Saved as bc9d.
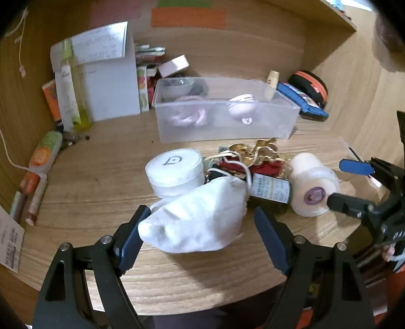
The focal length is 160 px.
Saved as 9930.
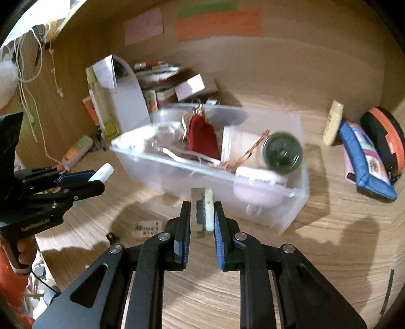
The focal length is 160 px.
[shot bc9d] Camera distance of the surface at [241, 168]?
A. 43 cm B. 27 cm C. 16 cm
C
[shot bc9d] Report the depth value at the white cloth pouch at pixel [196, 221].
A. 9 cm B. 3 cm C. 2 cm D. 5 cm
A
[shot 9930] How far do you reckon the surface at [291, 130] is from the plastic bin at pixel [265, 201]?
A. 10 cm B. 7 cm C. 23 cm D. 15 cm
D
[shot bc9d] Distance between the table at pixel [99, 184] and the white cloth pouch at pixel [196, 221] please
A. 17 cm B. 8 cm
A
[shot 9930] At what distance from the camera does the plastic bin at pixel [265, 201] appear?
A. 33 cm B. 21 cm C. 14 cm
C
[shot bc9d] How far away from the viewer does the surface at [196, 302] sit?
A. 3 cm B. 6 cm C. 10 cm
C
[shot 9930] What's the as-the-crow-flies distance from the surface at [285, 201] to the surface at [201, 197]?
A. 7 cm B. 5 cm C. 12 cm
A
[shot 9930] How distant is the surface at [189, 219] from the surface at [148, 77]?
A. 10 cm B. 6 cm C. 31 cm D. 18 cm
C
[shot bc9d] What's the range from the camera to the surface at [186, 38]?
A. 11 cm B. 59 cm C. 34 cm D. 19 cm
C
